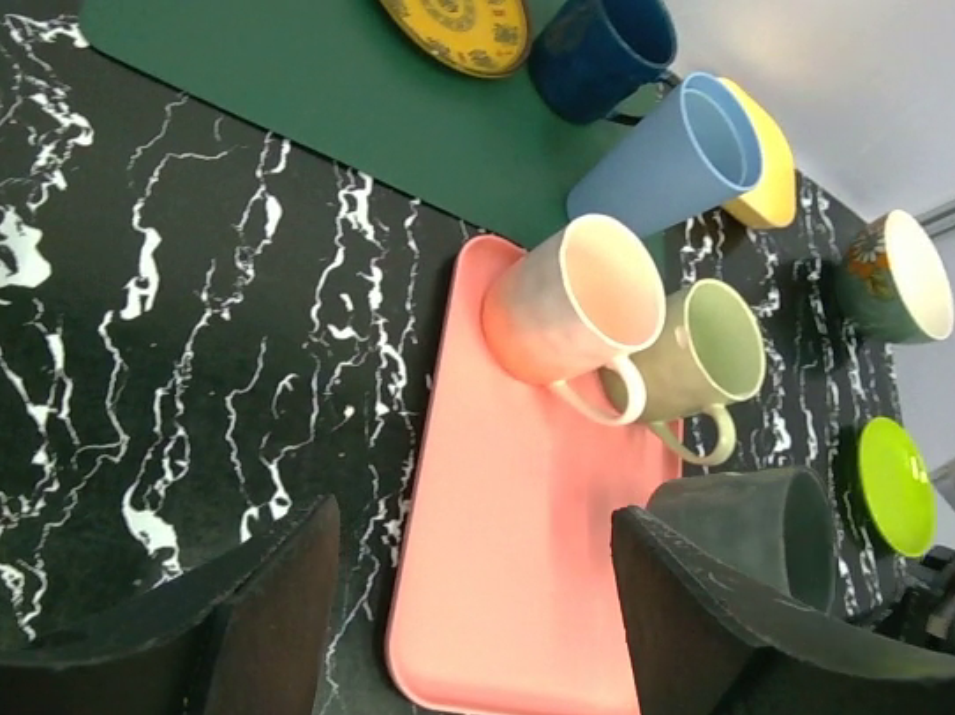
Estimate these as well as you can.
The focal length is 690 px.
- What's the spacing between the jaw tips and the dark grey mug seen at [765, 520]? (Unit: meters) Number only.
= 0.253
